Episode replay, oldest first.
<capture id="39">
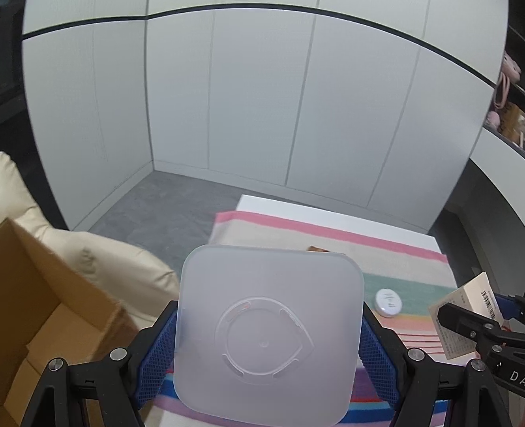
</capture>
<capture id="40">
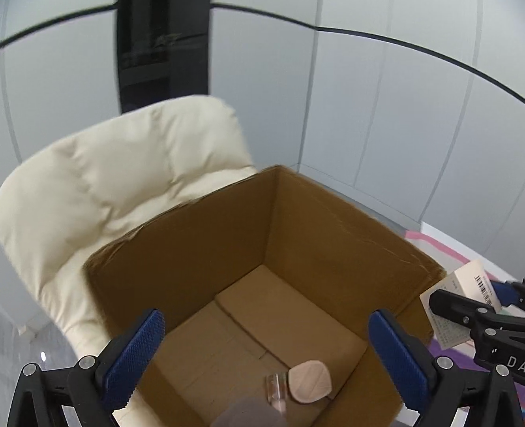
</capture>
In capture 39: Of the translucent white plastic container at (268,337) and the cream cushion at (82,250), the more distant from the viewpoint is the cream cushion.
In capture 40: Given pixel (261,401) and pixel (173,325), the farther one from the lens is pixel (173,325).
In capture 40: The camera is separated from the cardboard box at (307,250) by 15 inches.
